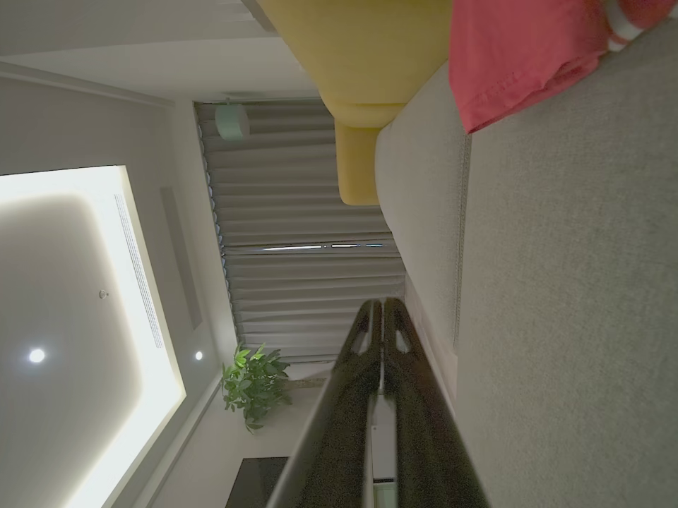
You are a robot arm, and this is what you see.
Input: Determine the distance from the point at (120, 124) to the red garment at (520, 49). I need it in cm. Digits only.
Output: 338.8
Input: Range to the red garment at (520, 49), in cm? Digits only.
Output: 16.7
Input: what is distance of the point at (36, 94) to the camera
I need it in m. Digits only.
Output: 2.193
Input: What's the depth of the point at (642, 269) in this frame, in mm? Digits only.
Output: 126
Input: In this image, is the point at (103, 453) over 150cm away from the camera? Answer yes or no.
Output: Yes.
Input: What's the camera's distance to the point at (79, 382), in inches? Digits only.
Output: 100.6
